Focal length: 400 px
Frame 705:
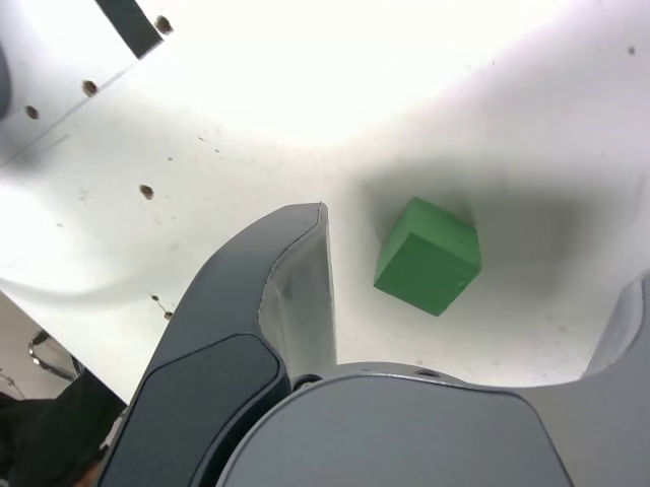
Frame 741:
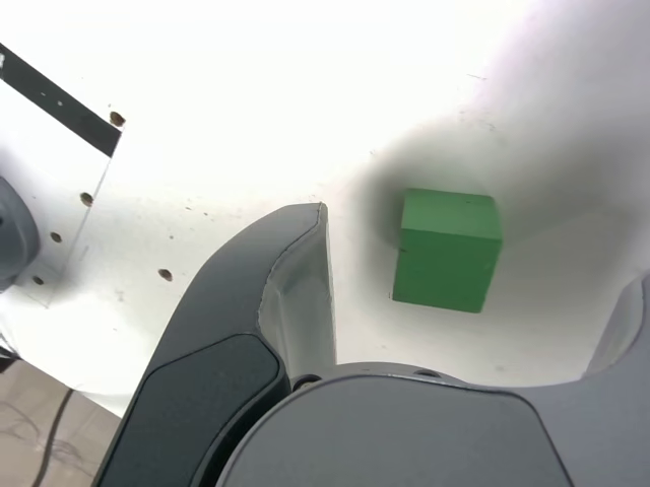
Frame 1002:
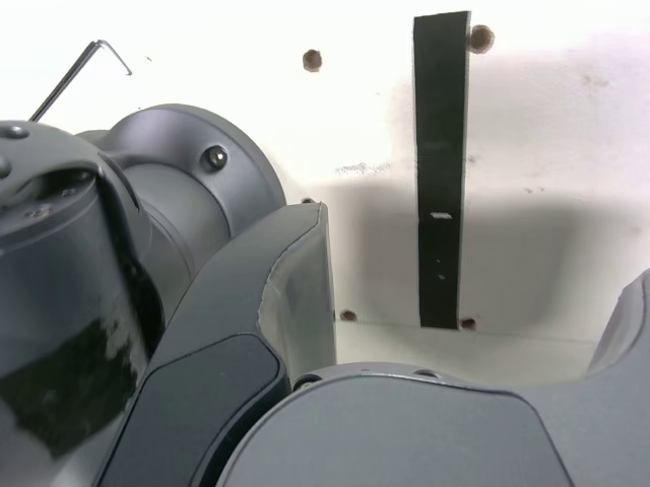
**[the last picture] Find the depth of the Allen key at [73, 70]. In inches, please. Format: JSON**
{"result_in": 7.5}

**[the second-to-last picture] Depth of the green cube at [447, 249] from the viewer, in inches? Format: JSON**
{"result_in": 6.3}

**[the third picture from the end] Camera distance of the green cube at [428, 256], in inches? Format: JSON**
{"result_in": 7.6}

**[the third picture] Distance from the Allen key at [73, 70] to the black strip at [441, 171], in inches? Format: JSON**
{"result_in": 7.2}

